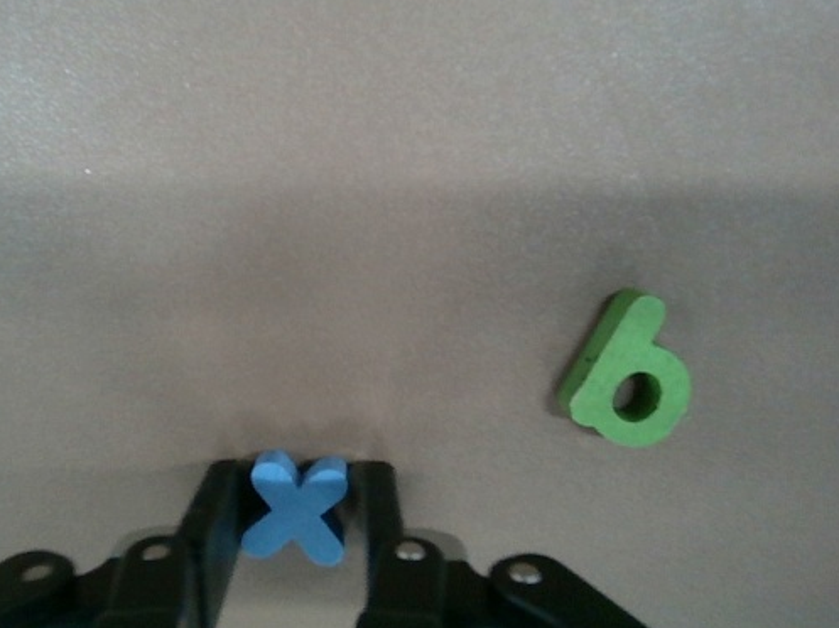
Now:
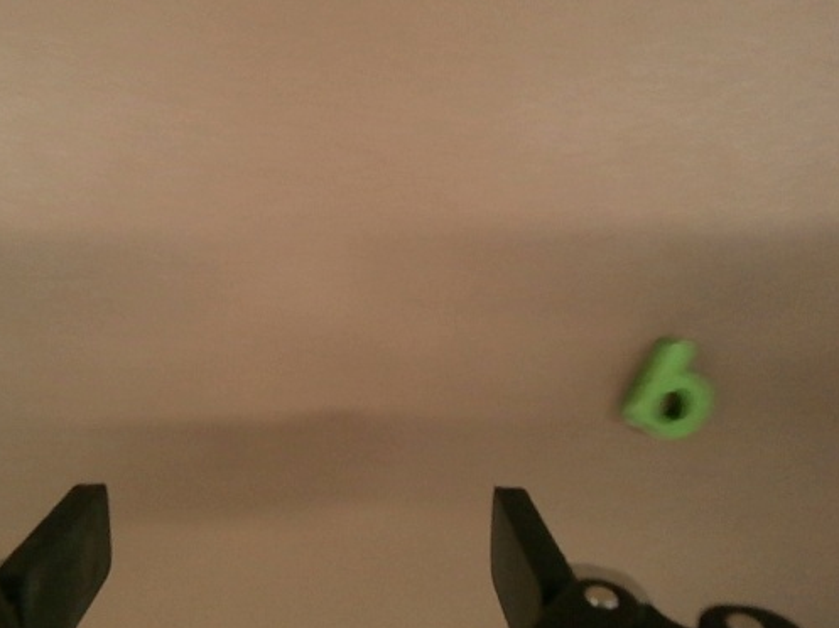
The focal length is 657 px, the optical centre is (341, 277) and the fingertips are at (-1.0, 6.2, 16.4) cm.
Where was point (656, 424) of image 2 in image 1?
[613, 423]
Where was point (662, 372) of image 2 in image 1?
[620, 343]
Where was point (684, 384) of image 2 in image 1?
[650, 363]
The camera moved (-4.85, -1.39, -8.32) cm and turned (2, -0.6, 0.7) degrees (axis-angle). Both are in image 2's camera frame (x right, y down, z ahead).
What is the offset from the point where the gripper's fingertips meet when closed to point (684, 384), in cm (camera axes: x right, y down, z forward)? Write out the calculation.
In image 1: (650, 363)
Lens distortion: small, but the point shifts too little to triangulate reliably
Depth ≈ 22.4 cm
Right of the camera = (x − centre x) × depth / focal length = (684 − 341) × 22.4 / 657 = 11.7 cm
Down from the camera = (y − centre y) × depth / focal length = (384 − 277) × 22.4 / 657 = 3.6 cm
From the fingertips = (right, down, depth) − fingertips = (11.7, 3.6, 22.4) − (-1.0, 6.2, 16.4) = (12.7, -2.6, 6.0) cm
Would the fingertips close on that exact spot? no
